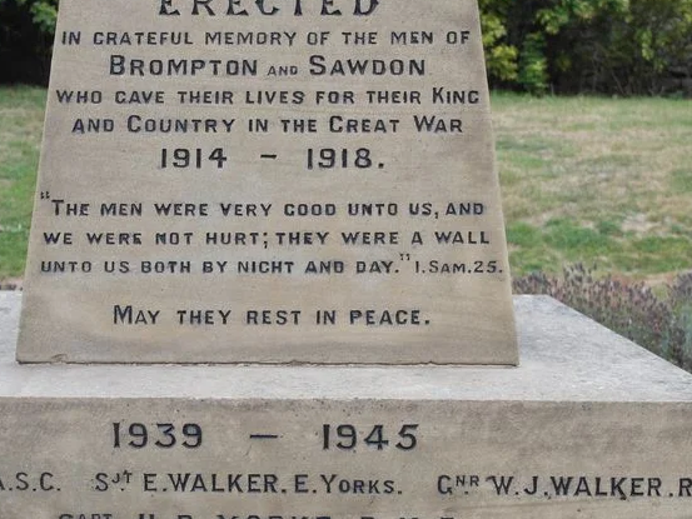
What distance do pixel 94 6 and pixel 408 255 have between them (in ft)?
3.56

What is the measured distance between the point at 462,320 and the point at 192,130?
35.3 inches

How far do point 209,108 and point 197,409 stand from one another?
2.93 ft

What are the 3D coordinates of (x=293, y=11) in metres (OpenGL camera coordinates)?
(-0.14, 0.67, -3.78)

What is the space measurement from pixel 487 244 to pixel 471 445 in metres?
0.65

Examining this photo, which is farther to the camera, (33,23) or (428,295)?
(33,23)

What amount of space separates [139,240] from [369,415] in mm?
851

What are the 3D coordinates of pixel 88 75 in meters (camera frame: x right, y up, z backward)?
(-0.70, 0.50, -3.72)

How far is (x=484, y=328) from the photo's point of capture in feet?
12.4

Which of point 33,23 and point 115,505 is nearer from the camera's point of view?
point 115,505

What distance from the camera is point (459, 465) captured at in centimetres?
333

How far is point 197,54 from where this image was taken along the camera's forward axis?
3760mm

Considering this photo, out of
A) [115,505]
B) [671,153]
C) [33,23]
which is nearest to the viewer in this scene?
[115,505]

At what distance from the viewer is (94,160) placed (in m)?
3.71

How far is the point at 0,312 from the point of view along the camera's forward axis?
15.4 ft

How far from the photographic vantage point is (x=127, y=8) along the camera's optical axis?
374 cm

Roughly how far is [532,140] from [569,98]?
161 inches

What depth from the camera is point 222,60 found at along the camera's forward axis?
3.76 meters

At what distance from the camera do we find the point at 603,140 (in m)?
13.2

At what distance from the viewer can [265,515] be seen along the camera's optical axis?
3332mm

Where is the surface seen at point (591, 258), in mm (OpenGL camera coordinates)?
(1695, 7, -9683)

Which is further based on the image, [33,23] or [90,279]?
[33,23]

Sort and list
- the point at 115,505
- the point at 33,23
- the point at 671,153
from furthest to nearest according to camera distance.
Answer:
1. the point at 33,23
2. the point at 671,153
3. the point at 115,505
